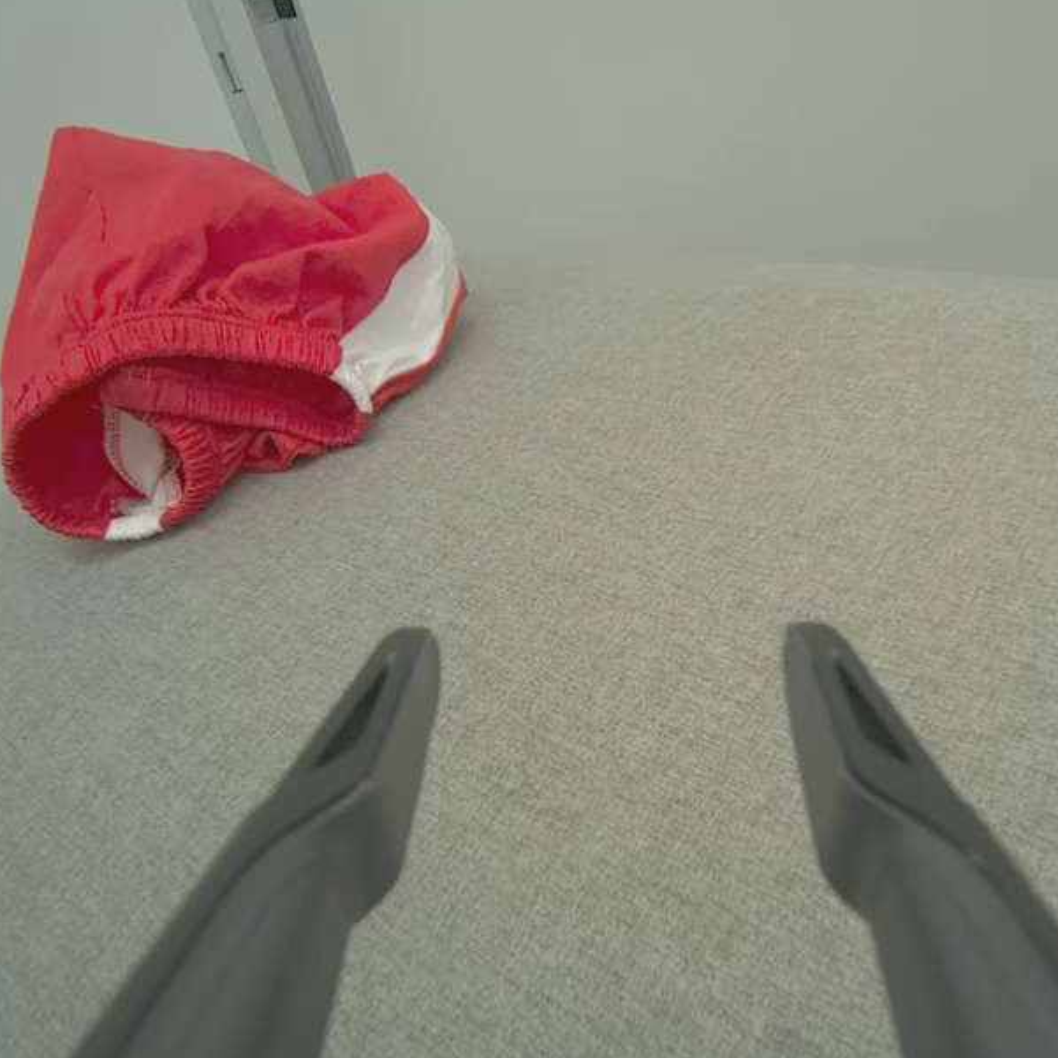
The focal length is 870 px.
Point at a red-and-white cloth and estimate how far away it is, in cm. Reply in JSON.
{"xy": [238, 305], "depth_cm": 33.2}
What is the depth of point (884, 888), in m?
0.08
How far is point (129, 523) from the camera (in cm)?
34.2
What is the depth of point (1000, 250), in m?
0.66
